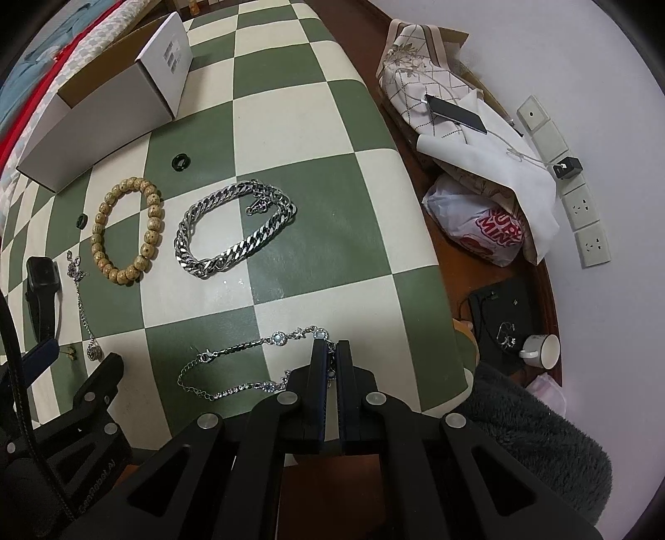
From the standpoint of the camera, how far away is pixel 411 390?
126 millimetres

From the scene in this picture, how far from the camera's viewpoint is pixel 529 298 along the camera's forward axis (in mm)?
561

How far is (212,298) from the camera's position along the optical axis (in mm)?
130

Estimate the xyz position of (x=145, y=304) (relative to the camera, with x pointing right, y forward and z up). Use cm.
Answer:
(-11.4, 12.7, -1.3)

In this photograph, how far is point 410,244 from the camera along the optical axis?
0.453ft

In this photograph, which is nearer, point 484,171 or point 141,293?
point 141,293

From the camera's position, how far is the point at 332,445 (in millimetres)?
118

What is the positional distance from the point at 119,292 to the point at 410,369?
188mm

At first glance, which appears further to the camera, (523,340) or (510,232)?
(523,340)

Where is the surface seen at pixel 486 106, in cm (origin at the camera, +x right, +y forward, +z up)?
(41.1, 46.0, 46.4)

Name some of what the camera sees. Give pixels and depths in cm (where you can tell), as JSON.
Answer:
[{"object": "mug", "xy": [540, 351], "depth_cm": 45.2}, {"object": "phone", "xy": [457, 112], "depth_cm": 43.8}, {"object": "thin crystal bracelet", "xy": [245, 347]}]

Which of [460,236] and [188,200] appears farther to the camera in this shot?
[460,236]

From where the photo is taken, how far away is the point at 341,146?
0.15 meters

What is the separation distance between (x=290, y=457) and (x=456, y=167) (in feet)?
1.70

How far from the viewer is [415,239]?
13.9 cm

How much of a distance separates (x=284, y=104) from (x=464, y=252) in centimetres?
58.2

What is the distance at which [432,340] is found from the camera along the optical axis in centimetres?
13.1

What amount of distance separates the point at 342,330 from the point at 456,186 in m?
0.53
